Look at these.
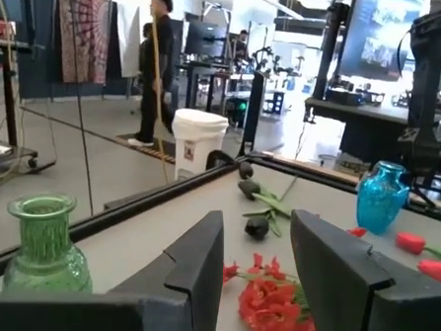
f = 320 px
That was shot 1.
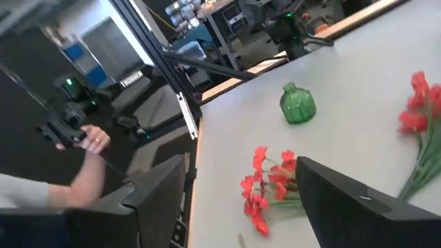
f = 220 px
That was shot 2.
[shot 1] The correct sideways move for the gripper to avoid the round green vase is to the right.
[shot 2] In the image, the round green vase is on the right.
